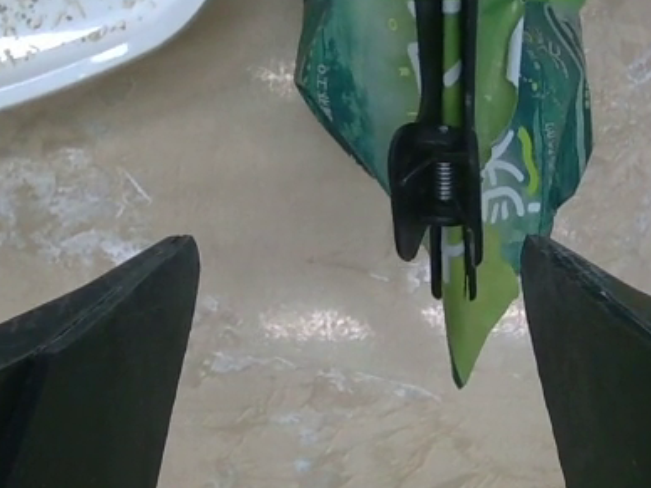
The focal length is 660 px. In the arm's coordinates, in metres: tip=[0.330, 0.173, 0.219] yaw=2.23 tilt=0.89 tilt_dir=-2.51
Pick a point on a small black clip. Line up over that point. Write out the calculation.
Small black clip: at (435, 163)
Where the gripper would land: (351, 212)
Gap right in the picture ≈ 0.019 m
Gap up in the picture ≈ 0.021 m
Picture right, in the arm's axes = (cos(yaw), sin(yaw)) = (cos(2.23), sin(2.23)) = (-0.612, 0.790)
Picture up, in the arm's axes = (-sin(yaw), cos(yaw)) = (-0.790, -0.612)
Move = gap right * picture right + gap up * picture up = 0.019 * (-0.612, 0.790) + 0.021 * (-0.790, -0.612) = (-0.028, 0.002) m
New position = tip + move = (0.330, 0.173) + (-0.028, 0.002) = (0.302, 0.175) m
Distance to move = sqrt((-0.028)^2 + 0.002^2) = 0.028 m
Lined up to begin with (within 0.02 m)? 0.028 >= 0.02, so no
